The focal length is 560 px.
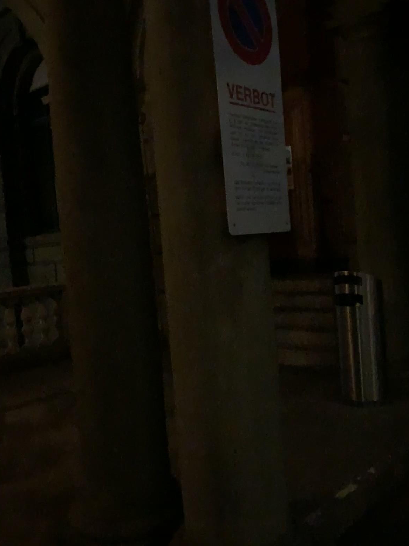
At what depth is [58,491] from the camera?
317 cm

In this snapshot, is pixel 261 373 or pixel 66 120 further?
pixel 66 120

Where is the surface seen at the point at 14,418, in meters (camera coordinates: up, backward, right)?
(-1.18, -4.56, -1.55)

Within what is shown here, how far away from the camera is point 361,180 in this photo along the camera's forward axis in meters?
4.72

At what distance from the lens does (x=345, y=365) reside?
14.4 feet

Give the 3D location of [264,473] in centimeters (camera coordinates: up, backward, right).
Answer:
(-73, -207, 22)

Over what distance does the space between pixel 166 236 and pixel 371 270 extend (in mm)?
3098

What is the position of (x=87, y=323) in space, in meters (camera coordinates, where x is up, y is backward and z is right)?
(-0.22, -2.48, -0.52)

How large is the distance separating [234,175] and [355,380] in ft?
9.54

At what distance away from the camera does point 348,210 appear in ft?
15.7

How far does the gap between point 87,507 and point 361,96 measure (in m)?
3.79

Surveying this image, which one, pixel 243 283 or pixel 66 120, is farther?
pixel 66 120

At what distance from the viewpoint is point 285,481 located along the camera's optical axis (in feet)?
7.25

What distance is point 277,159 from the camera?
2.12 m

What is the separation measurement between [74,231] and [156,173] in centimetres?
58

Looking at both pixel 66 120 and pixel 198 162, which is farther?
pixel 66 120

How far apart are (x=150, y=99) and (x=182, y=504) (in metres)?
1.55

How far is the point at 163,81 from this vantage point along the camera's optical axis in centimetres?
202

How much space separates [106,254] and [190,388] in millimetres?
755

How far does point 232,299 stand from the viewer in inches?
79.5

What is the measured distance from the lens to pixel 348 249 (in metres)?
4.78
